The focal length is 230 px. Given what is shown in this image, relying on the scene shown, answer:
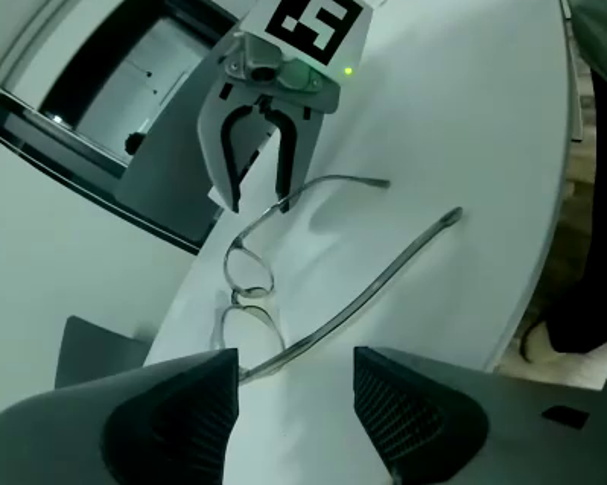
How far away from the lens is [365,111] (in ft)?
0.86

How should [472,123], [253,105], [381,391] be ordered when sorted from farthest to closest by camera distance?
[253,105]
[472,123]
[381,391]

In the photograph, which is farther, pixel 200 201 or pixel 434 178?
pixel 200 201

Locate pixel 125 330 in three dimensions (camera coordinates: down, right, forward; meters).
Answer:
(0.338, -0.672, 0.710)

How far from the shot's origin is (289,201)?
223mm

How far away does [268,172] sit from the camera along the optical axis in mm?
437

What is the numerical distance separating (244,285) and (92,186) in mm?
787

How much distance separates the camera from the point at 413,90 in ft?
0.69

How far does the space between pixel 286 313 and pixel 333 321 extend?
0.184 ft

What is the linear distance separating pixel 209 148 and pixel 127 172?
432mm

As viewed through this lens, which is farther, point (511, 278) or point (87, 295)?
point (87, 295)

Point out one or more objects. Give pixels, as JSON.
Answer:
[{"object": "glasses", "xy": [254, 285]}]

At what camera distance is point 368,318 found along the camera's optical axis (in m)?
0.14

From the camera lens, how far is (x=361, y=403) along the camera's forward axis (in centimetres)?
8.9

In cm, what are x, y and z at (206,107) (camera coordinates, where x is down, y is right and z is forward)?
(-11.0, -7.9, 16.2)

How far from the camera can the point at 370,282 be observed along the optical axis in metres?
0.15

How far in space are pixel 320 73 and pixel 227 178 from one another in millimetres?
119

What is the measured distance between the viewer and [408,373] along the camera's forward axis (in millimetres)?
65
